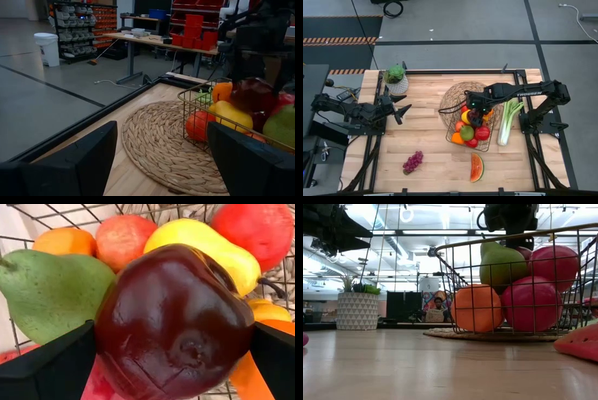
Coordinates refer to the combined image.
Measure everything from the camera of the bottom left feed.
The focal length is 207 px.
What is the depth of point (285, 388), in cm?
7.9
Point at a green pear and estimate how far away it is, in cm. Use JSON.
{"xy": [48, 288], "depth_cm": 11.4}
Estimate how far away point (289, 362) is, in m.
0.08
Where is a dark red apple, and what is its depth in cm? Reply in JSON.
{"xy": [175, 323], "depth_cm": 8.0}
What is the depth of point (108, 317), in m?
0.09
